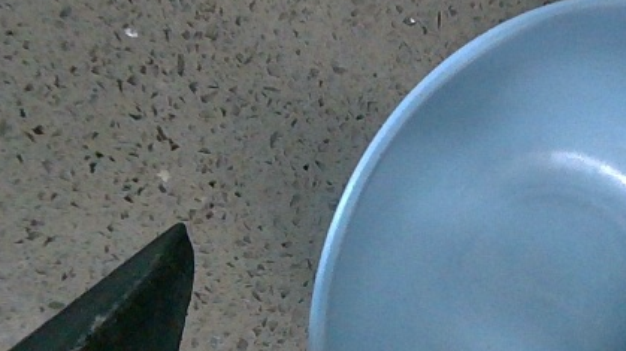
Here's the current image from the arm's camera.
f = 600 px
Q: In which lateral direction, left or right, does the blue bowl @ 505,320 sit relative to the gripper?
A: right
Q: If we only count the gripper's forward direction, how far is the blue bowl @ 505,320 from the fingertips in centimetres? Just the number.
A: 3.0
Q: Give the up/down error between the gripper's forward axis and the blue bowl @ 505,320, measured in the wrist camera view. Use centimetres. Just the number. Use signs: + is down.
A: 5.2
